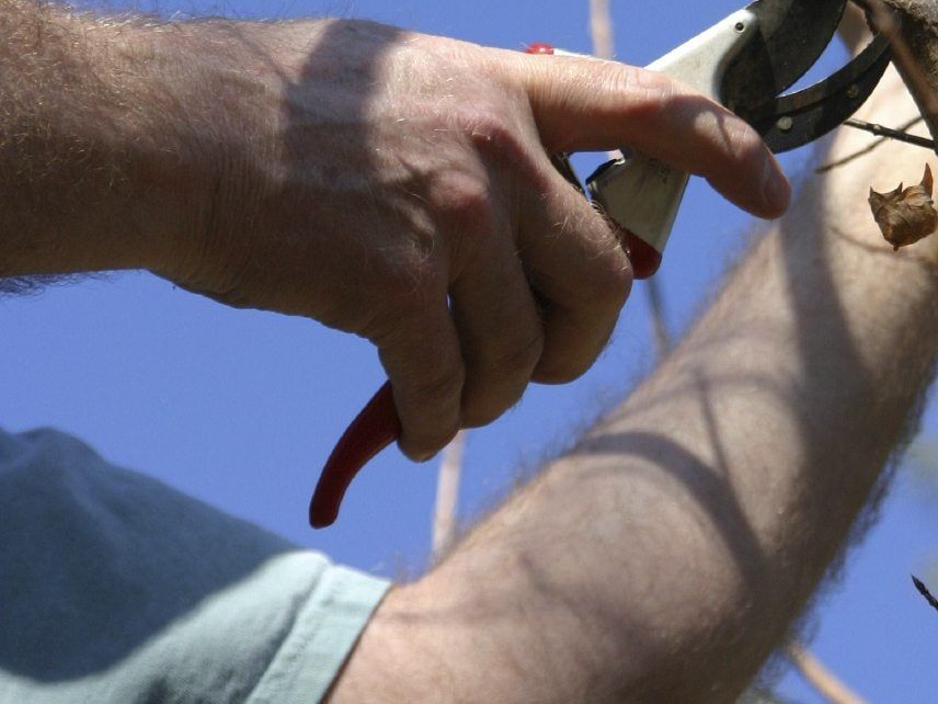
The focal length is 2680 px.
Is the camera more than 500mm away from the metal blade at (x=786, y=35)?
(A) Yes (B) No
A
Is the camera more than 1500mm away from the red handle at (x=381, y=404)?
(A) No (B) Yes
A
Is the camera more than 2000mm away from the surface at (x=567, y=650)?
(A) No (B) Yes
A
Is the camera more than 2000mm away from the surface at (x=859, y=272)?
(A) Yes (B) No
B
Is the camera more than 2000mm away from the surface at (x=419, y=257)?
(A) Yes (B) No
B
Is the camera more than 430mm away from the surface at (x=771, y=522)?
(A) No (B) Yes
B
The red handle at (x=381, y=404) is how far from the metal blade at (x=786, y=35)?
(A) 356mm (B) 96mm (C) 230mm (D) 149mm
D
